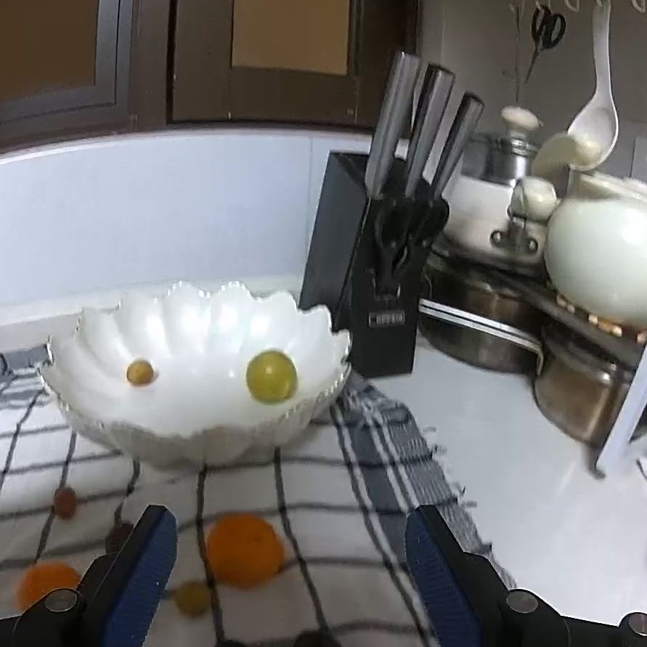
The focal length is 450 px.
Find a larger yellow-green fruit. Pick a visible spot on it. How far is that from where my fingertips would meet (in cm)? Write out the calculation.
Where the fingertips would meet: at (295, 514), depth ~ 12.9 cm
Larger yellow-green fruit: at (270, 374), depth ~ 39.5 cm
Ahead = object depth - fingertip depth = 39.5 - 12.9 = 26.6 cm
Right of the fingertips ~ -2.0 cm
Down from the fingertips ~ -5.1 cm
Total distance = sqrt(ahead**2 + right**2 + down**2) = sqrt(26.6**2 + (-2.0)**2 + (-5.1)**2) = 27.2 cm
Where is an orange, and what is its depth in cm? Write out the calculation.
Pixel: (242, 548)
Opposite edges: (205, 551), (283, 551)
Size in pixels = 283 - 205 = 78 px
True size ~ 4.6 cm
Distance from the camera = focal length * true size / size in pixels = 450 * 4.6 / 78 = 26.5 cm
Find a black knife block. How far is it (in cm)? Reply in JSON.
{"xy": [379, 322], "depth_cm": 44.3}
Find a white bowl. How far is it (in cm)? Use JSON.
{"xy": [234, 328], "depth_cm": 49.3}
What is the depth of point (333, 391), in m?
0.34
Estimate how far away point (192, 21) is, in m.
0.41
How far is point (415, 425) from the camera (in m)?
0.40
